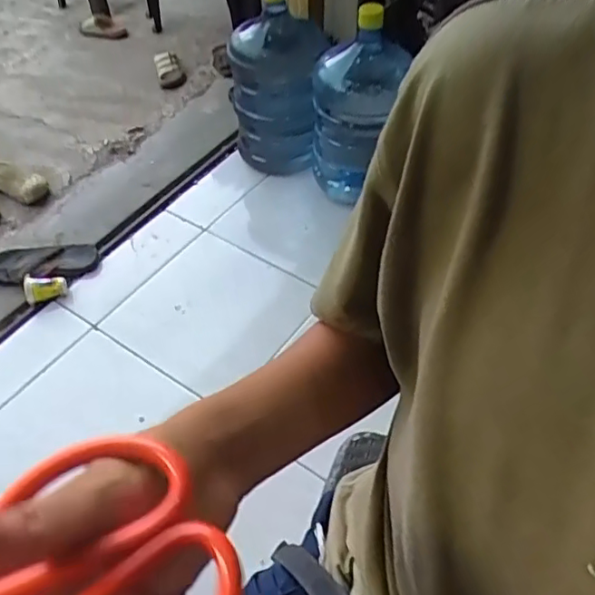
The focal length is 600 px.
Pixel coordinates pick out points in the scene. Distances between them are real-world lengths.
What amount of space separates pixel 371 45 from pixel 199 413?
4.248 feet

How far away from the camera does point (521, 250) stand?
0.682 feet

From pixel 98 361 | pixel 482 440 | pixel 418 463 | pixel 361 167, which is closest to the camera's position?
pixel 482 440

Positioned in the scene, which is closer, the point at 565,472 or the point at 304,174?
the point at 565,472

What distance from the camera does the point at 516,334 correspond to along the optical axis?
21.4 centimetres

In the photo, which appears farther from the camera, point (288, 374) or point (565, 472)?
point (288, 374)

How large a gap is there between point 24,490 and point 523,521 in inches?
7.74

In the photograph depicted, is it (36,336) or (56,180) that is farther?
(56,180)

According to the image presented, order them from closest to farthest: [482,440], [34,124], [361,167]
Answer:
1. [482,440]
2. [361,167]
3. [34,124]

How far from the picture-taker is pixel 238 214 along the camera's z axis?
65.73 inches

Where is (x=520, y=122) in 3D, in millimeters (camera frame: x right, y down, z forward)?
(74, -58, 199)

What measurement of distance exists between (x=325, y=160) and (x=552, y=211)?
1.512 meters

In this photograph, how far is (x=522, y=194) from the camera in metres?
0.204

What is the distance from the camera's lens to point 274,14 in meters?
1.481

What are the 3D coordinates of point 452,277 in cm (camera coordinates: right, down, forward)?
(5.8, -0.7, 22.5)

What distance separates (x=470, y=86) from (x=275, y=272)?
1441 millimetres

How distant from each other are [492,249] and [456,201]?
0.083 feet

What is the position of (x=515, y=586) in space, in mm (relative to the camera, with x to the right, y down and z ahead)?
(92, 122, 251)

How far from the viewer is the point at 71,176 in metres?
1.939

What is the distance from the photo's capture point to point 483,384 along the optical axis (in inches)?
8.94

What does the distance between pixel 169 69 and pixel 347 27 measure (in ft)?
3.046

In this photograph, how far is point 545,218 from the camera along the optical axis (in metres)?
0.201

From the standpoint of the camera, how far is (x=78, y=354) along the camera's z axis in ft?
4.564
